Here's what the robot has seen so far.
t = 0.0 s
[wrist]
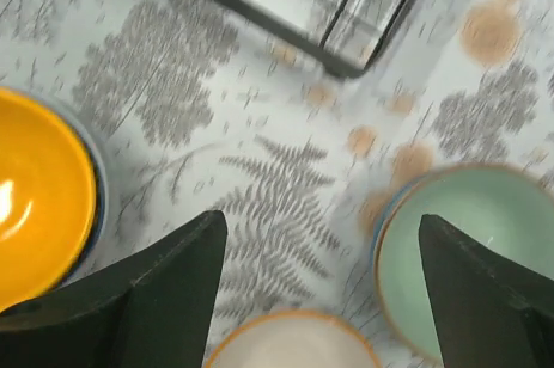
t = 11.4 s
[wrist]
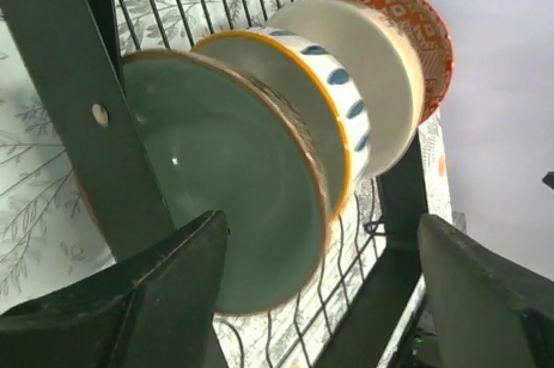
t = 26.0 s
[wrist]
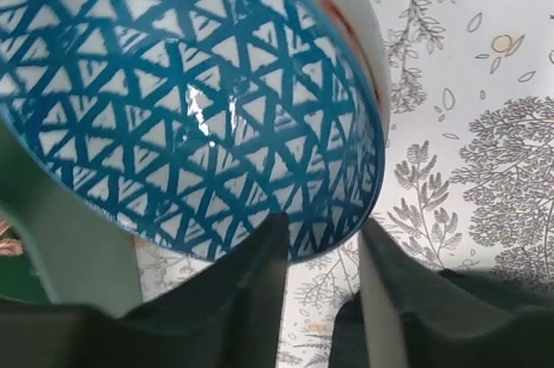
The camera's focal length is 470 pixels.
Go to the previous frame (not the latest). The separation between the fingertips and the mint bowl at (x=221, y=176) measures 56 millimeters.
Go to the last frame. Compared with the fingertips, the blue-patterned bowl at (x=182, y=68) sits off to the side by 52 millimeters to the left.
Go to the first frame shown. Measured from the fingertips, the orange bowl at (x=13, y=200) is 194 millimeters away.
